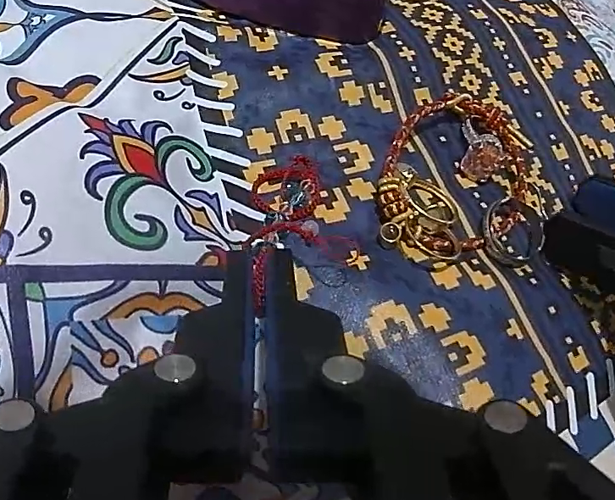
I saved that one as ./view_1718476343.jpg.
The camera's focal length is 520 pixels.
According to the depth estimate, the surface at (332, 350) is 3.7 inches from the camera.
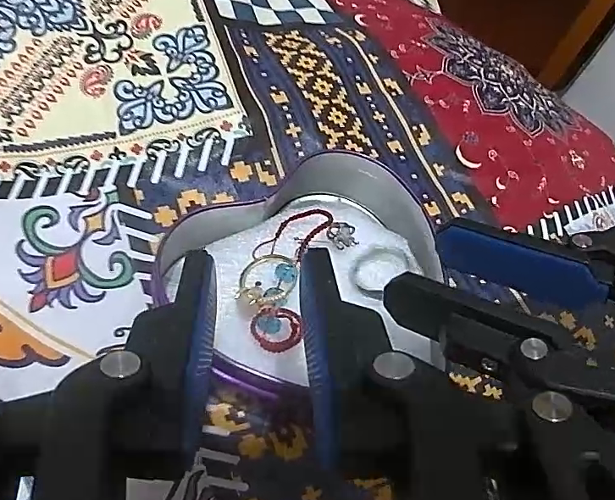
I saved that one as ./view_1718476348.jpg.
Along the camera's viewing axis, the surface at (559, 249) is 5.9 inches out.
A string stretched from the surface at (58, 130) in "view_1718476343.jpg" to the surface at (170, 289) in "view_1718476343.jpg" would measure 2.0 inches.
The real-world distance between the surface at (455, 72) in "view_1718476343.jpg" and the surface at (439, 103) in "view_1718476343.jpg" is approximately 0.7 inches.
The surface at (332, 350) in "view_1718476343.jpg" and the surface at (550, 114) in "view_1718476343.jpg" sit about 6.1 inches from each other.
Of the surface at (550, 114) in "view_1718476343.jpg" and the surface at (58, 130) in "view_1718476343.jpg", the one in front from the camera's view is the surface at (58, 130) in "view_1718476343.jpg".
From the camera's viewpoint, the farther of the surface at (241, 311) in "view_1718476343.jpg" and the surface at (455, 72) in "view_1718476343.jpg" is the surface at (455, 72) in "view_1718476343.jpg".
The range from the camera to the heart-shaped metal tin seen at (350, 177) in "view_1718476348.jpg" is 7.7 inches.
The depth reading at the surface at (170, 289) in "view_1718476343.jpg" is 4.7 inches.
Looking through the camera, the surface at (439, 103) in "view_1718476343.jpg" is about 7.2 inches away.
